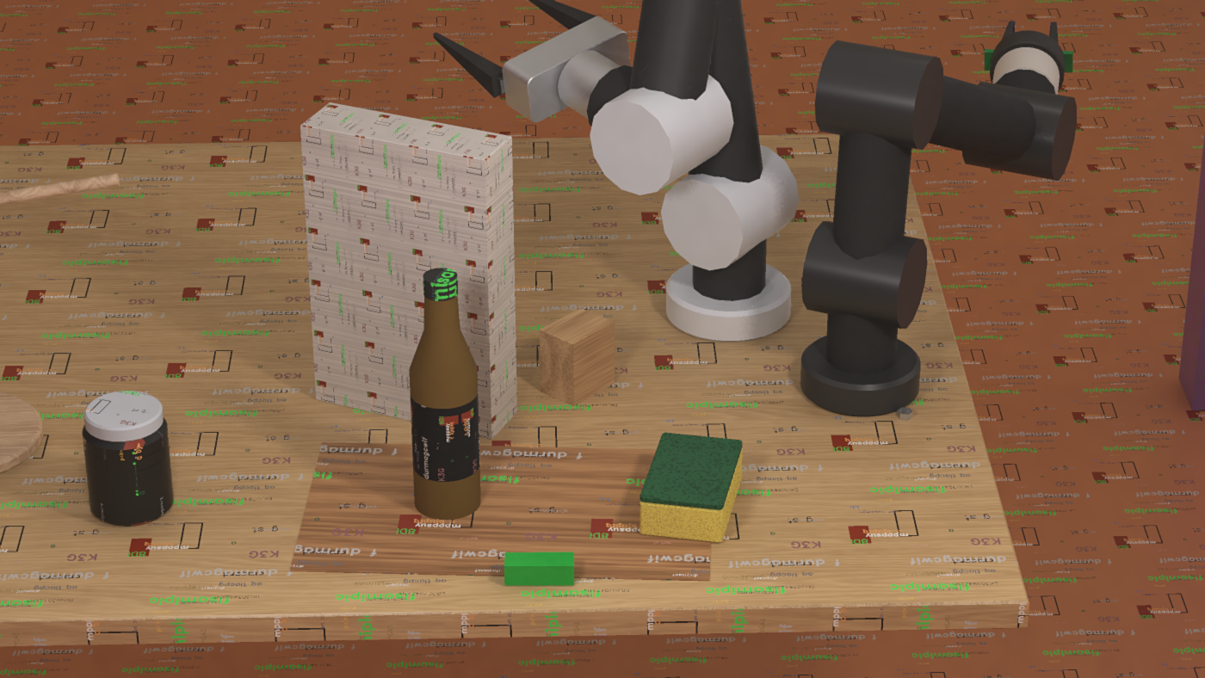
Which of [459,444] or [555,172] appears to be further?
[555,172]

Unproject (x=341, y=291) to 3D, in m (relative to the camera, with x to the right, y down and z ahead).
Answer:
(-0.244, -0.045, 2.739)

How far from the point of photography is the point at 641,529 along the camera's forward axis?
2.594 meters

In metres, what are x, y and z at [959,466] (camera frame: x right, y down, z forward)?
(0.329, 0.118, 2.701)

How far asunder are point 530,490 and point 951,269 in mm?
1941

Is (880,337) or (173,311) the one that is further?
(173,311)

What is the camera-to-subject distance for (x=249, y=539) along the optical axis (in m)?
2.595

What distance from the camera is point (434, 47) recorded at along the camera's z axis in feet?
17.246

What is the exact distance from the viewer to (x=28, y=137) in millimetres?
4926

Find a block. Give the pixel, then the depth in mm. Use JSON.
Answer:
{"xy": [539, 569], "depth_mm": 2519}

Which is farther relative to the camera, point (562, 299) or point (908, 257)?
point (562, 299)

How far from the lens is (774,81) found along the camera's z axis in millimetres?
5122

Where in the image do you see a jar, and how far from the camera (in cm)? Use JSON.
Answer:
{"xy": [127, 459], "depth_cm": 257.4}

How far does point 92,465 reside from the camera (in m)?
2.590

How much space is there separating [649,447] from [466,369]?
24.8cm

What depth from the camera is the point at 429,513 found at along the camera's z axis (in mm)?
2622

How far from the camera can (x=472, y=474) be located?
8.571 feet

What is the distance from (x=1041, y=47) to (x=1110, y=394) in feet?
3.908

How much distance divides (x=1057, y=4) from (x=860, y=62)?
2848mm
